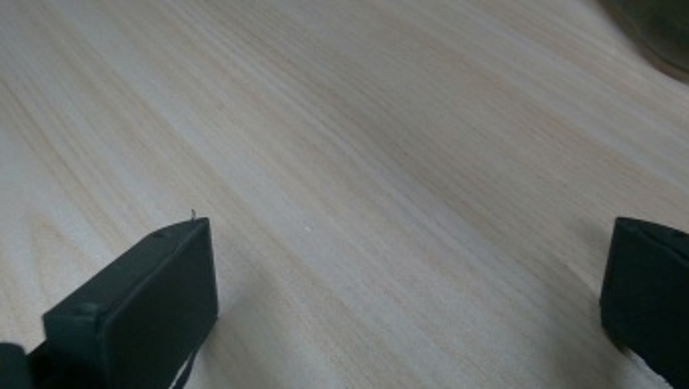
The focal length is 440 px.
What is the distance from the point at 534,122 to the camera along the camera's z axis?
0.12 metres

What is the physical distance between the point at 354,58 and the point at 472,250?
7.3 cm

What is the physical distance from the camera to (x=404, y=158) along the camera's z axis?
120mm

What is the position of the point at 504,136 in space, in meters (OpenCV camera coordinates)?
(0.045, -0.016, 0.121)

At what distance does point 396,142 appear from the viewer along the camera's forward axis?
0.12 metres

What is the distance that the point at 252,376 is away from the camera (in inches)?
3.73

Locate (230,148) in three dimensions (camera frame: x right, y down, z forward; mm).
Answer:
(-32, -13, 126)

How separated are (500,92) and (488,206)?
0.04 metres

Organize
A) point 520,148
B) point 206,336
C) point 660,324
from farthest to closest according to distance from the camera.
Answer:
point 520,148, point 206,336, point 660,324

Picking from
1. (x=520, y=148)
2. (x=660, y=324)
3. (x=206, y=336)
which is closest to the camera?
(x=660, y=324)

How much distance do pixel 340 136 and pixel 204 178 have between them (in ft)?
0.13

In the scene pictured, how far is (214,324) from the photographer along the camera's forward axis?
10.0 centimetres

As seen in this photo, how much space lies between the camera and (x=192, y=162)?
0.12 m

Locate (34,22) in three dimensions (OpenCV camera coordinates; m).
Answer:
(-0.110, -0.061, 0.161)

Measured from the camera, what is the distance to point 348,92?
0.13m

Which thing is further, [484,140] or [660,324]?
[484,140]

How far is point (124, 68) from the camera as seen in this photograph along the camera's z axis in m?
0.15

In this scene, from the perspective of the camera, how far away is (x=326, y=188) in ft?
0.38

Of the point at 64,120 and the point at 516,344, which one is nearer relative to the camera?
the point at 516,344

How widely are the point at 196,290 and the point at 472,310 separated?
2.35 inches

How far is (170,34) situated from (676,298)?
6.25 inches

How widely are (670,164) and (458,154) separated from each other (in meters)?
0.06
